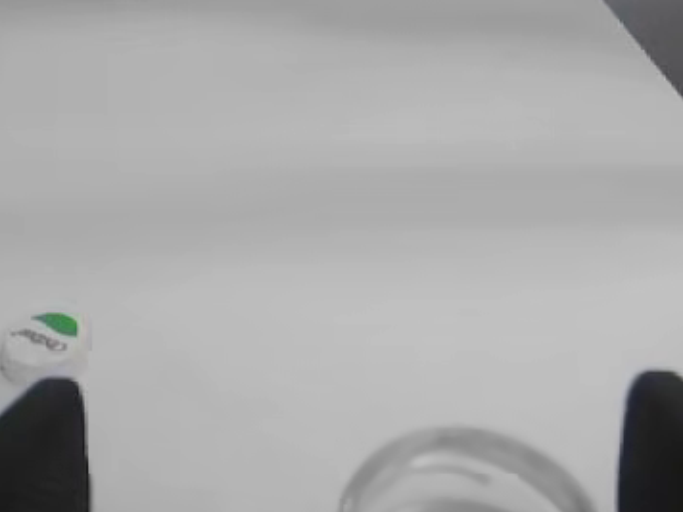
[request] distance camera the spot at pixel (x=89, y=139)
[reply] Around 44.9 centimeters.
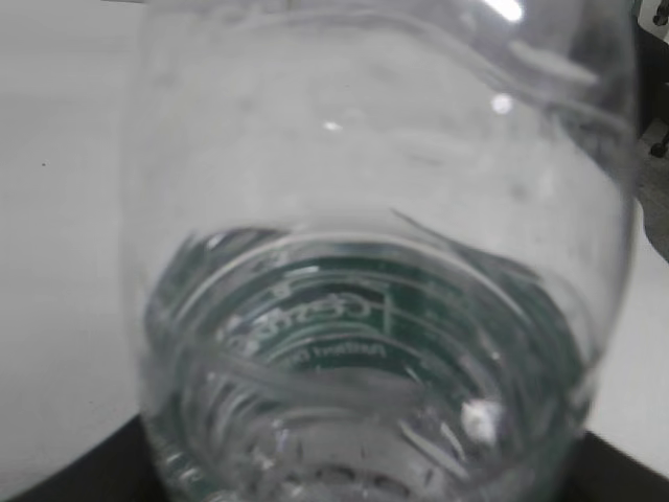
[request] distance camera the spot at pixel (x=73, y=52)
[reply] Around 33.3 centimeters.
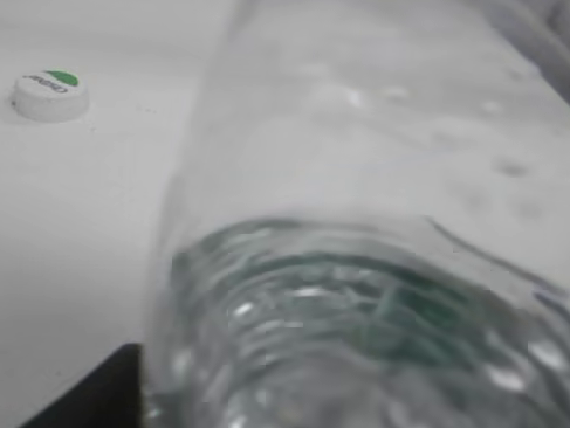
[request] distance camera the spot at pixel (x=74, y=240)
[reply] Around 18.6 centimeters.
